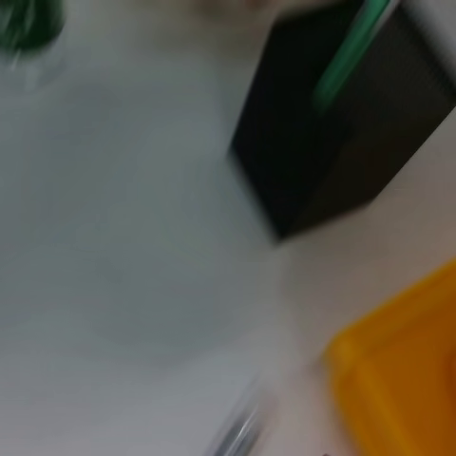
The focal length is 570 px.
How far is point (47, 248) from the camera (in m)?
0.340
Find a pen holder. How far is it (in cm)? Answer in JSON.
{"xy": [351, 123], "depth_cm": 26.4}
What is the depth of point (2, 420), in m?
0.303
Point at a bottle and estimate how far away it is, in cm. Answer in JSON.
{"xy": [19, 25], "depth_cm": 34.4}
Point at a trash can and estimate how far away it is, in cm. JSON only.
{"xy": [408, 381], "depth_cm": 32.3}
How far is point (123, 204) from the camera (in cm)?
35.3
